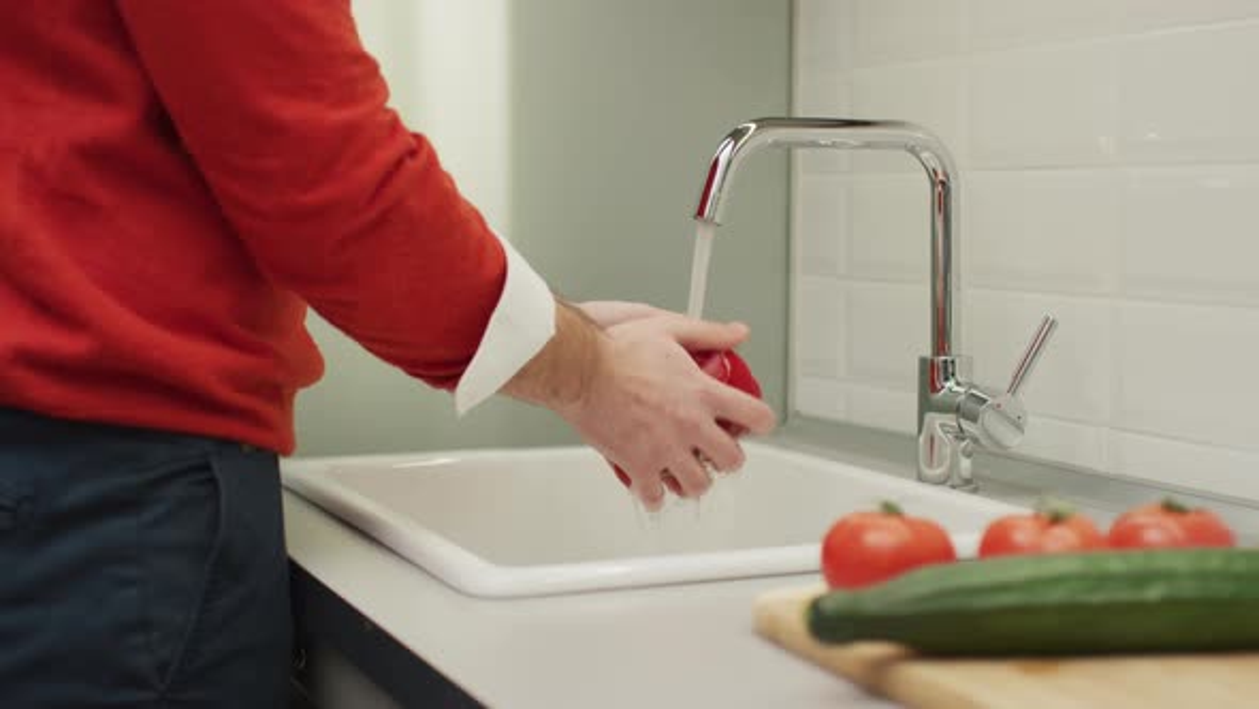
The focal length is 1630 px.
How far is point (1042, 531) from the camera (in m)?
0.897
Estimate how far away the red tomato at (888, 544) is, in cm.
89.2
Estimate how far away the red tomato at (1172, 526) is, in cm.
90.5
